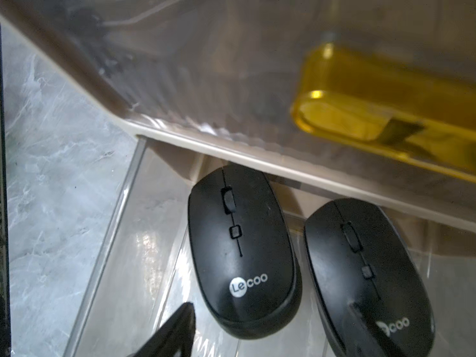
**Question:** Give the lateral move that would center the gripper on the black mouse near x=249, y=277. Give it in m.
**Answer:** 0.011 meters to the left

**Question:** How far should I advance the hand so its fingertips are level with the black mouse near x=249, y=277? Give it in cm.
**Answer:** about 2.1 centimeters

